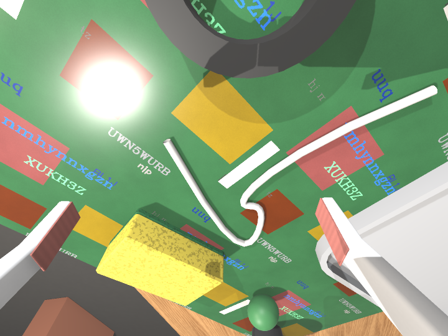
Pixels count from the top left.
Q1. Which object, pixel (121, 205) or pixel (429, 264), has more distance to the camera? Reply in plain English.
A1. Between pixel (121, 205) and pixel (429, 264), the greater distance from the camera belongs to pixel (429, 264).

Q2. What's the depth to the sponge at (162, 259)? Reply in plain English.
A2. Looking through the camera, the sponge at (162, 259) is about 8.6 inches away.

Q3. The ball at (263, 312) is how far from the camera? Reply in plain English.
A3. From the viewpoint of this photo, the ball at (263, 312) is 11.6 inches away.

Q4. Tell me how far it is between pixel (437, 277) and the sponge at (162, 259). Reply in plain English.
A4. Measured in 3D, the distance from pixel (437, 277) to the sponge at (162, 259) is 13.4 inches.

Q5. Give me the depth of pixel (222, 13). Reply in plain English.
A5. From where the picture was taken, pixel (222, 13) is about 5.4 inches away.

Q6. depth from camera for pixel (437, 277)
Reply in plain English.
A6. Pixel (437, 277) appears at a camera distance of 11.4 inches.

